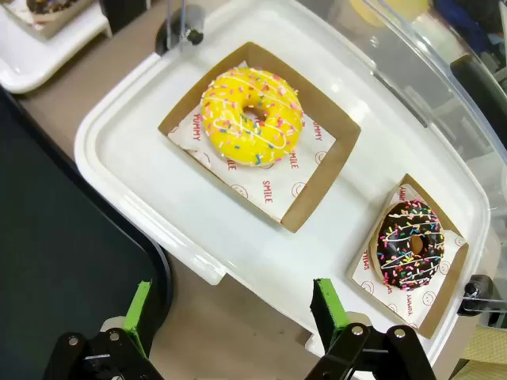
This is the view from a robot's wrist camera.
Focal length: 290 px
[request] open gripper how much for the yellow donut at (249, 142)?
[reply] 0.088 metres
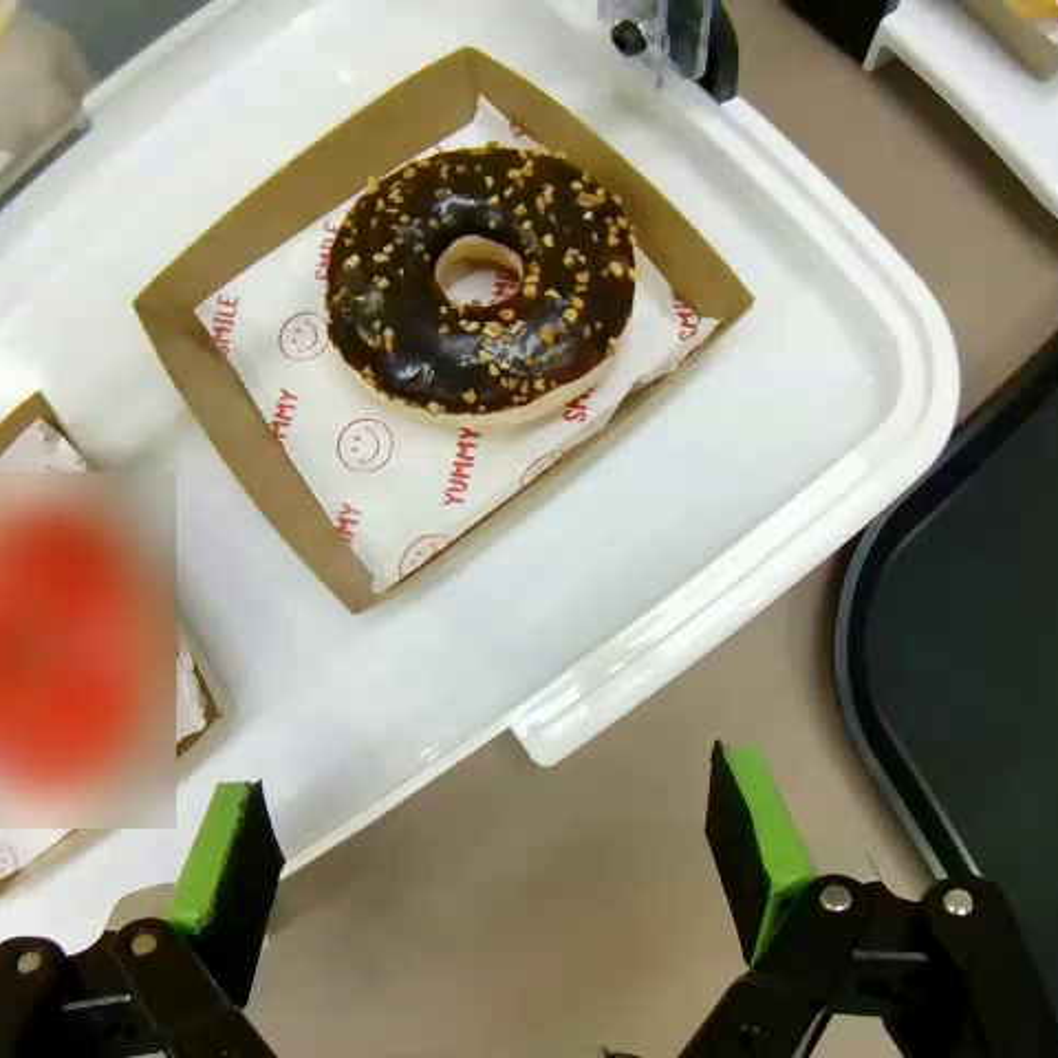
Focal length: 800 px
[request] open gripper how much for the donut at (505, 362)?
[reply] 0.089 metres
